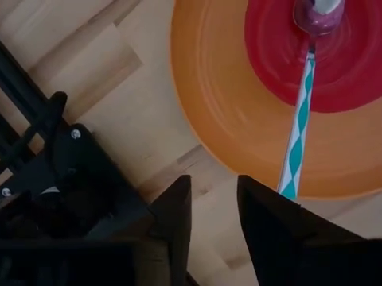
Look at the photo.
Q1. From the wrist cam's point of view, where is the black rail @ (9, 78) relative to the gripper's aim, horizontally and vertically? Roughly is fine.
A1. 19 cm to the left, 3 cm up

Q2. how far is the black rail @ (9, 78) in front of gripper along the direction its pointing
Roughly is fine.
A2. about 16 cm

